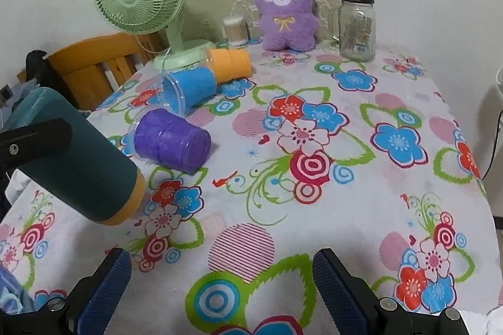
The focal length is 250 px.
The object referred to as the purple cup located at (171, 139) is roughly 9.4 cm long.
Between the floral tablecloth located at (305, 214) and the blue cup located at (189, 88), the one more in the foreground is the floral tablecloth.
The orange cup located at (229, 62) and the teal cup located at (88, 164) sit about 34.4 cm from each other.
